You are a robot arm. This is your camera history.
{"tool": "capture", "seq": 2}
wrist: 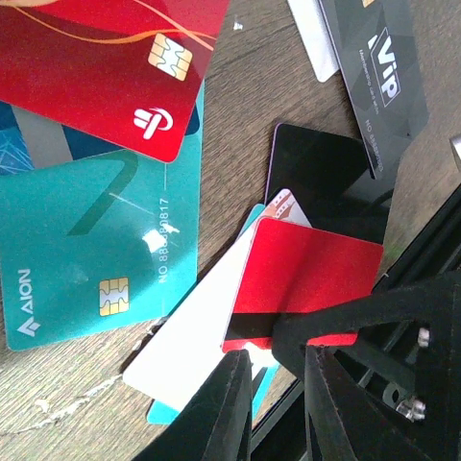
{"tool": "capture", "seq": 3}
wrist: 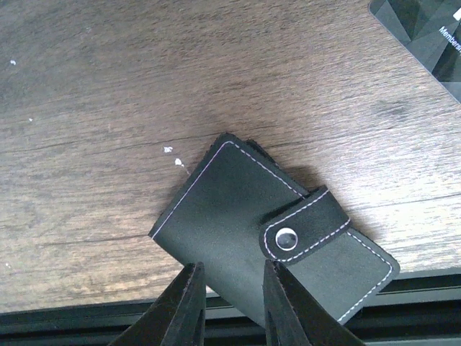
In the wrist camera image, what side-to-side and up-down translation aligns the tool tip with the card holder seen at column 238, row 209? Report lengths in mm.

1 millimetre right; 2 millimetres up.

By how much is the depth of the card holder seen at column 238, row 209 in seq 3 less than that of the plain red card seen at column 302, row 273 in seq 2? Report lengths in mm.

31 millimetres.

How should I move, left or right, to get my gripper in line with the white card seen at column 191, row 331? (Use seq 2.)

Left.

